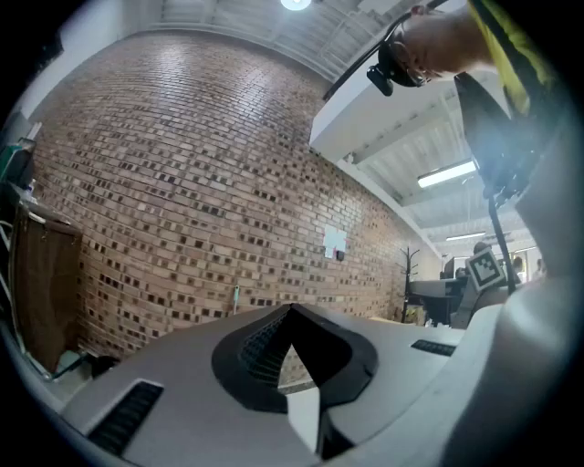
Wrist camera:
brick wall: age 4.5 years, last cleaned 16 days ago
[request] distance camera pixel column 246, row 140
Answer in mm.
[reply] 1048 mm
[request] Would you say the spot near column 235, row 296 sits under 2000 mm away from the camera? Write 1 for yes and 0 for no.
[reply] 1
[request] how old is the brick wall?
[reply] the brick wall is 4.5 years old.
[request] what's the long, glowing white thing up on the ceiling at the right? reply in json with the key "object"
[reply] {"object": "ceiling light"}
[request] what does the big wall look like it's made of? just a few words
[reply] brown and tan bricks
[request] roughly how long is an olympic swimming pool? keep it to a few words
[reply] 50 metres
[request] Which one's nearer, pixel column 229, row 181 or pixel column 268, row 117?
[reply] Pixel column 229, row 181
[request] Is pixel column 194, row 216 or is pixel column 328, row 286 the farther one from the camera?
[reply] Pixel column 328, row 286
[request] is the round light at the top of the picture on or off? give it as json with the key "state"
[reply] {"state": "on"}
